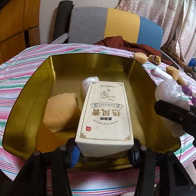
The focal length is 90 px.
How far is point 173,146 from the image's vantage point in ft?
0.317

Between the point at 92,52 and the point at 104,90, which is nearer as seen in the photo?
the point at 104,90

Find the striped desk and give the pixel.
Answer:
(4, 84)

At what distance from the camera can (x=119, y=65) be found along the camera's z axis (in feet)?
0.916

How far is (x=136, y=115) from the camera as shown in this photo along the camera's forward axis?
0.591 ft

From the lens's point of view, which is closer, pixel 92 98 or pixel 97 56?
pixel 92 98

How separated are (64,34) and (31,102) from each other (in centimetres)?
93.7

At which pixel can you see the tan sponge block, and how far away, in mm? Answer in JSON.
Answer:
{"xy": [61, 112], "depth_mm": 127}

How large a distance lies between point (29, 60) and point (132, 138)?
19.05 inches

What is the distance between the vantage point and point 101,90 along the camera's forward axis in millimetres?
120

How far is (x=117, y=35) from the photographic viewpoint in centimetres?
80.7

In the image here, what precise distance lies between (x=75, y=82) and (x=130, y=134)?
193mm

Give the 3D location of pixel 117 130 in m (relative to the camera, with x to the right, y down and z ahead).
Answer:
(0.017, 0.029, 0.078)

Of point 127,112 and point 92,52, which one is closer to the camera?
point 127,112

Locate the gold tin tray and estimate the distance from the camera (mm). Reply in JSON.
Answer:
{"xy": [29, 93], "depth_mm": 159}

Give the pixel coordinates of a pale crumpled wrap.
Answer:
(87, 83)

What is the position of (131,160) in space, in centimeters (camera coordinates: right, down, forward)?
(2.9, 5.5, 6.4)

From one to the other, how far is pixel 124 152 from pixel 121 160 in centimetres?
5.2

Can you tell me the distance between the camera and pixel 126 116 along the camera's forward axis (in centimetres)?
8.9

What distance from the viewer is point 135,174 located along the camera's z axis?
10.2cm

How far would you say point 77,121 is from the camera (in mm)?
136
